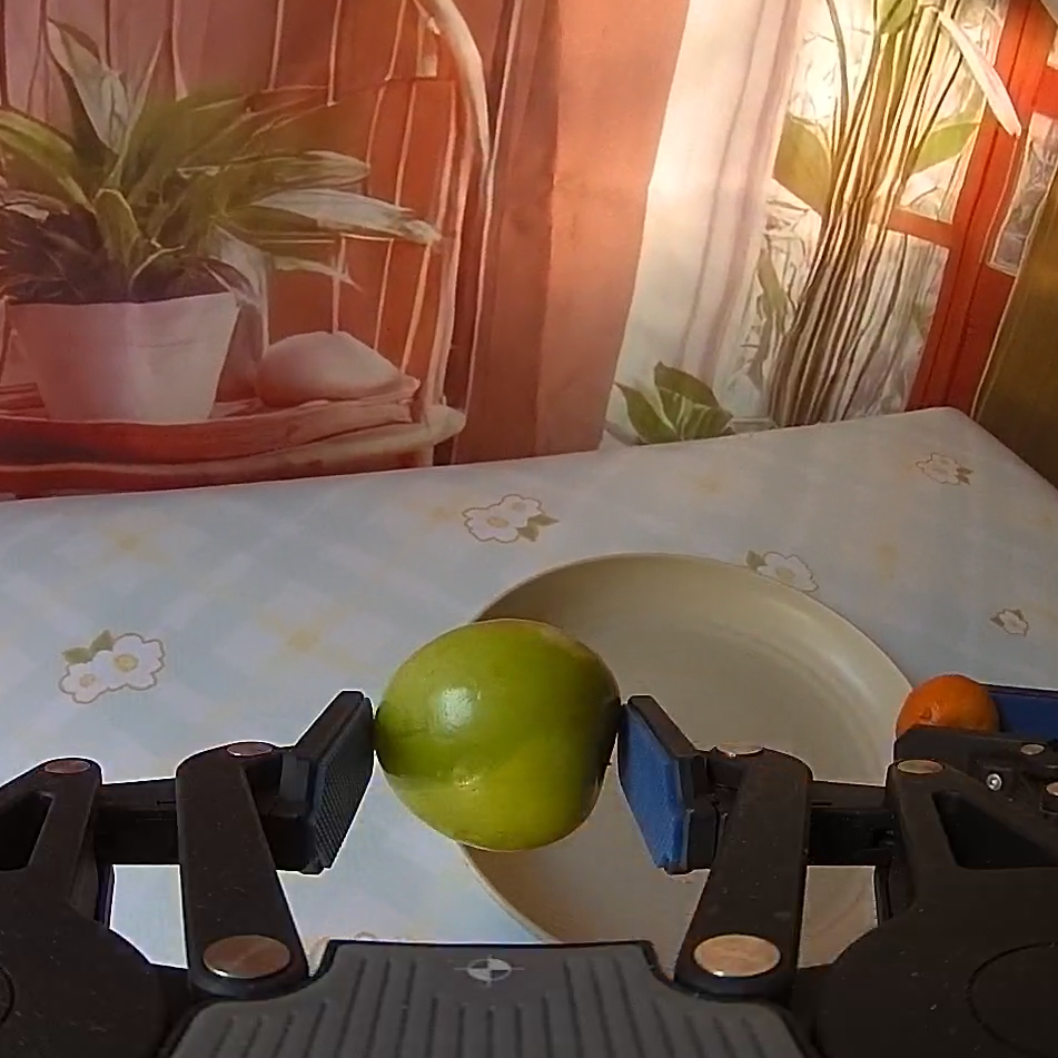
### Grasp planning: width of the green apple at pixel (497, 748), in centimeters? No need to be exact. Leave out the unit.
4

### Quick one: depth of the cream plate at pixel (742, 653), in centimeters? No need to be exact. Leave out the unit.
34

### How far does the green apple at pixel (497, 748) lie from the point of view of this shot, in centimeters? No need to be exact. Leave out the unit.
13

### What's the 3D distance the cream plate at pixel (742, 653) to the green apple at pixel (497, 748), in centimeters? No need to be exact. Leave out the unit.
24

